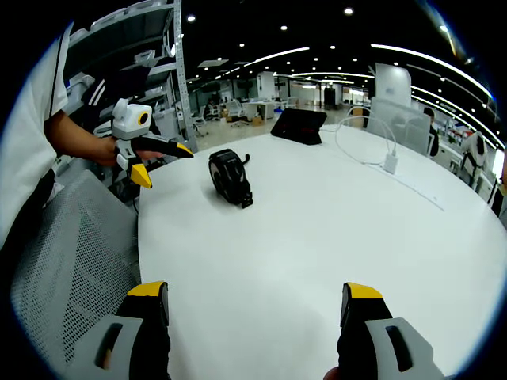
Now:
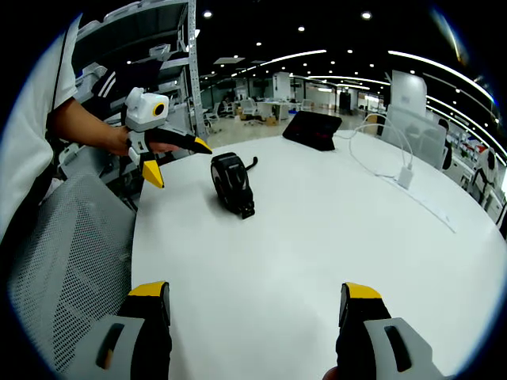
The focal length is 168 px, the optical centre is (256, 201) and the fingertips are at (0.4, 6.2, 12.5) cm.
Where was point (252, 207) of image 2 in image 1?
[250, 197]
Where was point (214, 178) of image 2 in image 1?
[212, 174]
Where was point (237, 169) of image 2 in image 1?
[235, 162]
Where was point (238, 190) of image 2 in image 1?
[237, 182]
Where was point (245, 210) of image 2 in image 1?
[244, 201]
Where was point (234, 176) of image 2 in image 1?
[233, 169]
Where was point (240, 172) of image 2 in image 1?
[238, 165]
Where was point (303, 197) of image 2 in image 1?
[296, 186]
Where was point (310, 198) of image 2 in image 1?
[303, 187]
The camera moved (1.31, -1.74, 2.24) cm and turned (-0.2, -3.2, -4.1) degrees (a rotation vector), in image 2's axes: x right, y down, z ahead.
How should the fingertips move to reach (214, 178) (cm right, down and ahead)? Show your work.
In image 1: (212, 174)
Lens distortion: small
Without the rotation = (212, 174) rotated by (0.2, 3.2, 4.1) degrees = (224, 171)
Disparity in x = 224 - 214 = 10 px
Pixels from centre = 224 - 256 = -32 px
Depth = (focal length * move right - pixels from centre * move ahead) / disparity = (168 * 1.31 - (-32) * 2.24) / 10 = (220.08 - (-71.68)) / 10 = 291.76 / 10 = 29.2 cm
Right of the camera: about -7.5 cm
Down from the camera: about -4.2 cm
From the fingertips = (right, down, depth) - fingertips = (-7.5, -4.2, 29.2) - (0.4, 6.2, 12.5) = (-7.9, -10.4, 16.7) cm
Would closing now pinch that exact spot? no
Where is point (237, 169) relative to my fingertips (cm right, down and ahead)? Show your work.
In image 1: (235, 162)
Lens distortion: small
Without the rotation = (235, 162) rotated by (0.2, 3.2, 4.1) degrees = (247, 161)
Disparity in x = 247 - 237 = 10 px
Pixels from centre = 247 - 256 = -9 px
Depth = (focal length * move right - pixels from centre * move ahead) / disparity = (168 * 1.31 - (-9) * 2.24) / 10 = (220.08 - (-20.16)) / 10 = 240.24 / 10 = 24.0 cm
Right of the camera: about -2.8 cm
Down from the camera: about -4.8 cm
From the fingertips = (right, down, depth) - fingertips = (-2.8, -4.8, 24.0) - (0.4, 6.2, 12.5) = (-3.2, -11.0, 11.5) cm
Would closing now pinch that exact spot? no
